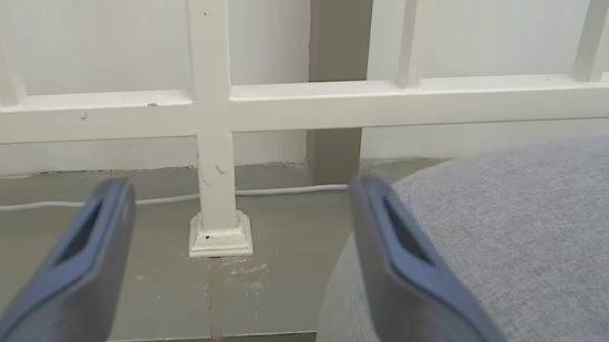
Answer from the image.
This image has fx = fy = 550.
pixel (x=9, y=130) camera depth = 51.3 centimeters
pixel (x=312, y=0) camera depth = 73.3 centimeters
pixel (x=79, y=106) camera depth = 51.7 centimeters
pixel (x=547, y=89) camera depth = 58.1 centimeters
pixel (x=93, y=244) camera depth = 8.5 centimeters
